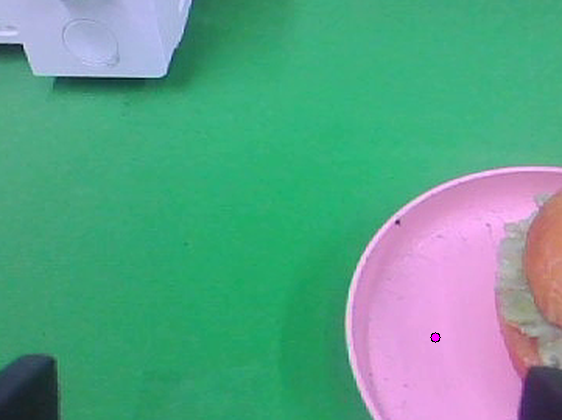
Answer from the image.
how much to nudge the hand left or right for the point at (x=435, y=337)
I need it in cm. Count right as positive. 7.7
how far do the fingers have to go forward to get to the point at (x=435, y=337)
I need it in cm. 24.6
